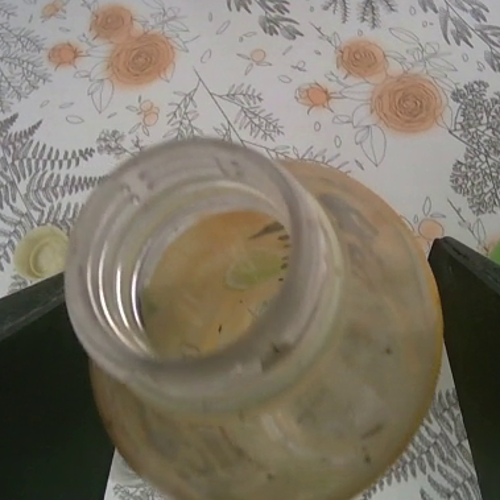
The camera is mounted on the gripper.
### A helper must lay a rope straight from the camera to one object. Which requires the shortest rope, the pale bottle cap located at (41, 253) or the amber bottle located at (268, 434)?
the amber bottle

### To tow the pale bottle cap located at (41, 253) farther from the amber bottle located at (268, 434), which way should the robot drag it, right or left?
left

### Suppose this picture is shown in a mirrored, selfie-style preview. Does the amber bottle located at (268, 434) appear on the left or right side of the pale bottle cap located at (41, 253)?
left

